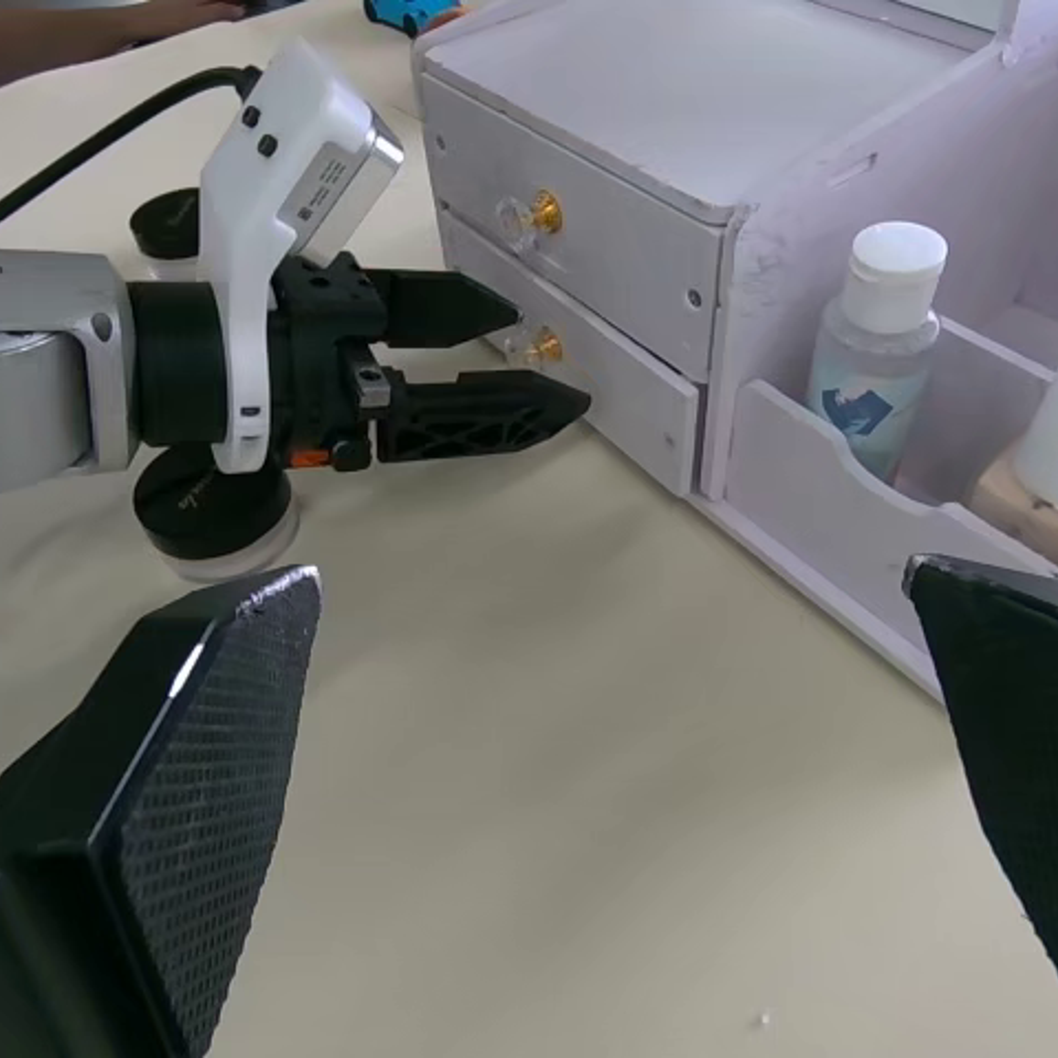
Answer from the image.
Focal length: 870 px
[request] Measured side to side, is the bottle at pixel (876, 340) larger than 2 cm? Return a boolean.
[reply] true
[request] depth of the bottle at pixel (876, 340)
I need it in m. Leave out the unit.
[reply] 0.221
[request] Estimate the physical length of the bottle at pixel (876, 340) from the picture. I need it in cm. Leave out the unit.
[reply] 6.1
